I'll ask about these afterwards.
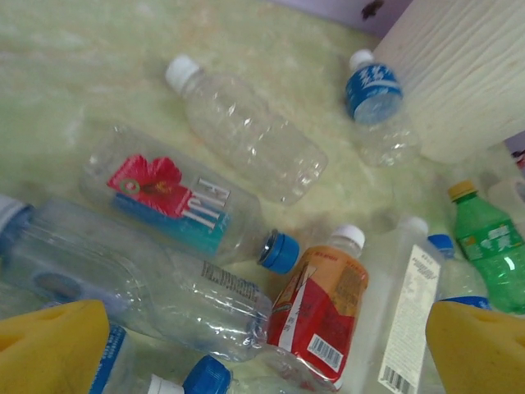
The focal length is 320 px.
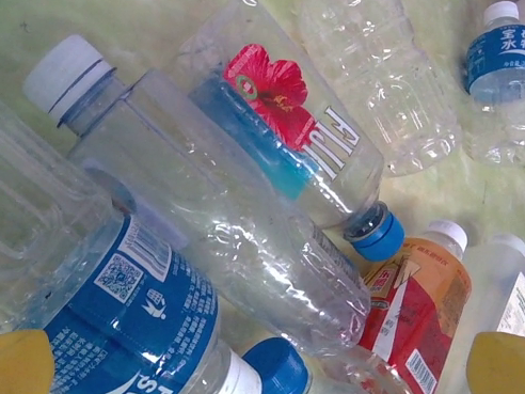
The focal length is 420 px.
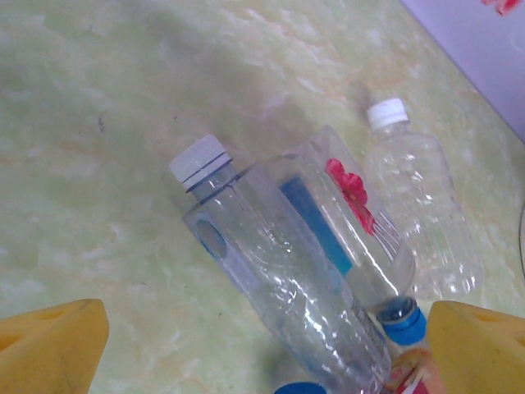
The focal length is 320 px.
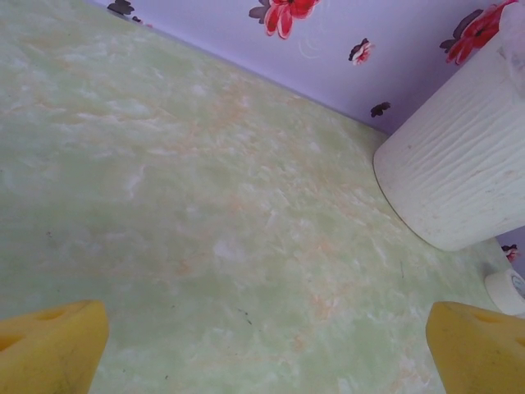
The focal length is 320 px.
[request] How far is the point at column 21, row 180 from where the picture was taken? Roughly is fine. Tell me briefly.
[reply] Looks like 9 inches.
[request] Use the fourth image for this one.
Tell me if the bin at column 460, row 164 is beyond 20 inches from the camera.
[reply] No.
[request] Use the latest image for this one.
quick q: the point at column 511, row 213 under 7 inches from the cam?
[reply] No.
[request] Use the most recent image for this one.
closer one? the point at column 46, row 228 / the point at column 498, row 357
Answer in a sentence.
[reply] I'd say the point at column 498, row 357.
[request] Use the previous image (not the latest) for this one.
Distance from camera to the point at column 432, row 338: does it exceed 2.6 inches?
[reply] Yes.
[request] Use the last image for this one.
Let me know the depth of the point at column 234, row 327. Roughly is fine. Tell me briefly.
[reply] Looks like 10 inches.
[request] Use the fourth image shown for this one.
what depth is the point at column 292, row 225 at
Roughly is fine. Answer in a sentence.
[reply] It's about 14 inches away.
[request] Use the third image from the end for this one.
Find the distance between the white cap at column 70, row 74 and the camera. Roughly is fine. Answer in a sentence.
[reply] I'd say 6 inches.
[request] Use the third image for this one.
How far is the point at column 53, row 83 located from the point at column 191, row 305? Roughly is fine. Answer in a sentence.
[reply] It comes to 6 inches.
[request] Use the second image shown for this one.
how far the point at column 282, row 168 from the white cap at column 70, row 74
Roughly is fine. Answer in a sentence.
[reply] The distance is about 4 inches.
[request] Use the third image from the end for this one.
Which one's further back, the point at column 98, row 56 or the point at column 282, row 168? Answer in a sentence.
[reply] The farther one is the point at column 282, row 168.
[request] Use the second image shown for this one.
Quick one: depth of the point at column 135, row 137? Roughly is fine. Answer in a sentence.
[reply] The depth is 6 inches.
